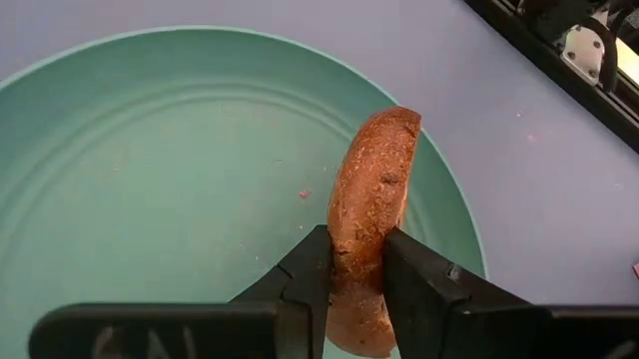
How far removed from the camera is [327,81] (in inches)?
7.03

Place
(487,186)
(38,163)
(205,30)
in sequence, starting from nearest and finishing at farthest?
1. (38,163)
2. (205,30)
3. (487,186)

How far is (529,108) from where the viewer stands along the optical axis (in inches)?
11.62

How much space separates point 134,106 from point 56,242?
2.65 inches

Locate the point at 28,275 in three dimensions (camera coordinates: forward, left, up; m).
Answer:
(0.123, 0.115, -0.038)

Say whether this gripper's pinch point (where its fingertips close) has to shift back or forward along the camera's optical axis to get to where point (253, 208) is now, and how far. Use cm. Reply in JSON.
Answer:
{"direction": "forward", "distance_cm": 6.2}

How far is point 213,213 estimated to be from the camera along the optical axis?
163mm

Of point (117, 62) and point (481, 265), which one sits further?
point (481, 265)

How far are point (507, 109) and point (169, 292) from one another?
0.298 meters

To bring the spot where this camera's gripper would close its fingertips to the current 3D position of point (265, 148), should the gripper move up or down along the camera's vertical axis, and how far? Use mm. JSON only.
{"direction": "up", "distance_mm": 36}

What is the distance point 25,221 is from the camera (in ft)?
0.416

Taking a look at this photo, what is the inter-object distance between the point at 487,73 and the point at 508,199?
0.120 metres

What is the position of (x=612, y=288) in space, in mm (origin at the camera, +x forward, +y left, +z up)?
(259, -240, -90)

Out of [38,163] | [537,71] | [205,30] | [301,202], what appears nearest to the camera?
[38,163]

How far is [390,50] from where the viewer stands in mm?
253

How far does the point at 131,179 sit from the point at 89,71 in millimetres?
50

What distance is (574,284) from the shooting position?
0.246 m

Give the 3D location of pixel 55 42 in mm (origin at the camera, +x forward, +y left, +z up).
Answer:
(167, 142, 73)

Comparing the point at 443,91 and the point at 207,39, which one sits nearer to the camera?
the point at 207,39

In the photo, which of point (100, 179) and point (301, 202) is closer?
point (100, 179)

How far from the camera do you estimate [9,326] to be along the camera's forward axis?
0.117 metres

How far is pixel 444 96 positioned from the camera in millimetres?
259

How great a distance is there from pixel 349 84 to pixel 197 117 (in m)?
0.085

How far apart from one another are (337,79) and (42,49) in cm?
15.6

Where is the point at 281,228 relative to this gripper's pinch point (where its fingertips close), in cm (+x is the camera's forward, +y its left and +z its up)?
(6.4, 3.2, -0.8)

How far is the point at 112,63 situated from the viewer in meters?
0.140

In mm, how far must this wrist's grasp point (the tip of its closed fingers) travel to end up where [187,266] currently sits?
89
